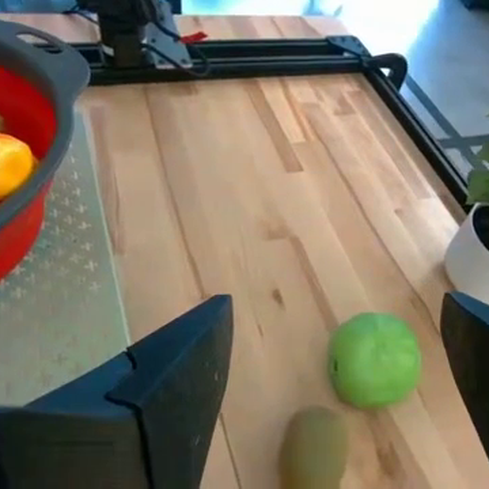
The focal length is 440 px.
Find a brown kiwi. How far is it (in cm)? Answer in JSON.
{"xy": [313, 457], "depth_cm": 31.3}
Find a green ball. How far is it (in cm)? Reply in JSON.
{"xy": [376, 360], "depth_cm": 34.3}
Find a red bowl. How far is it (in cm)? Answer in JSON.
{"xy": [29, 80], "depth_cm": 25.9}
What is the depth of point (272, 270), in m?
0.458
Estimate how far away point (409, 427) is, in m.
0.386
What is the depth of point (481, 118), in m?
2.290
